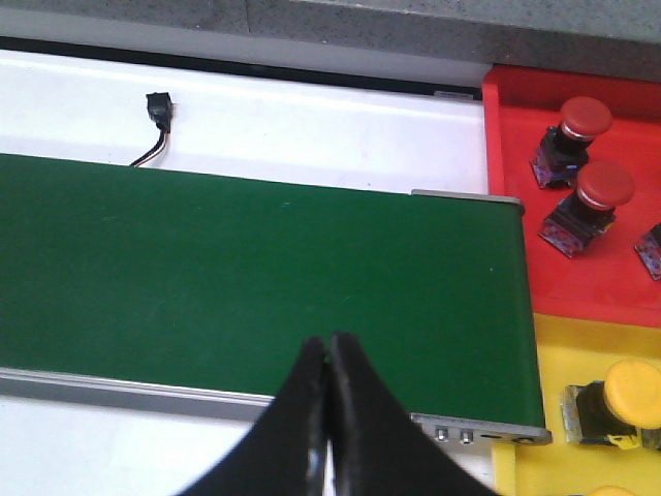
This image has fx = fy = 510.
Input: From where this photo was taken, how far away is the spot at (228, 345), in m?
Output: Its depth is about 0.297m.
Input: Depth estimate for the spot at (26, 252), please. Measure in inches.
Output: Somewhere near 12.8in.
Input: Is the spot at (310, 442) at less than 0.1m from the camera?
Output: yes
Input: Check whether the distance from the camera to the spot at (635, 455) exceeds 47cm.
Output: no
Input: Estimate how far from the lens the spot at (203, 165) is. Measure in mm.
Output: Maybe 452mm.
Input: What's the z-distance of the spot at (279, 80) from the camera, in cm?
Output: Approximately 50.9cm.
